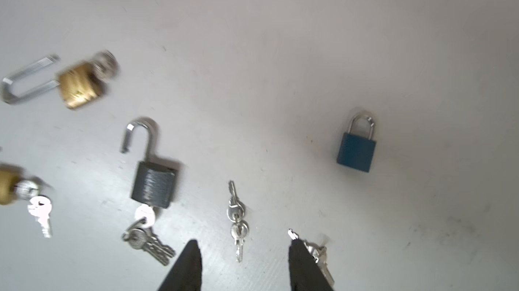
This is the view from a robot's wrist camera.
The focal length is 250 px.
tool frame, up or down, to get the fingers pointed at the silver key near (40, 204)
In the gripper frame, pointing straight at the silver key near (40, 204) requires the gripper to move down.
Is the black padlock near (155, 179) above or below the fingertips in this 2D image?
The black padlock near (155, 179) appears above the fingertips in the 2D image.
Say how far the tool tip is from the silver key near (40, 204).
It's 0.204 m.
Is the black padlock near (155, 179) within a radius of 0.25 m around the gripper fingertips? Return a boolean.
True
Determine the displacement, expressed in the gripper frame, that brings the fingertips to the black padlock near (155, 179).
The gripper should go 0.070 m left, 0.044 m down and 0.091 m forward.
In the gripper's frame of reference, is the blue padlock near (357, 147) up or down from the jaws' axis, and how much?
For the arm to point straight at the blue padlock near (357, 147), its up/down shift in the gripper's frame is 0.023 m down.
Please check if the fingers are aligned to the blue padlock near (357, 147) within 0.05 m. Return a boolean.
False
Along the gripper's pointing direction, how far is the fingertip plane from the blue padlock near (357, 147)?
About 0.100 m.
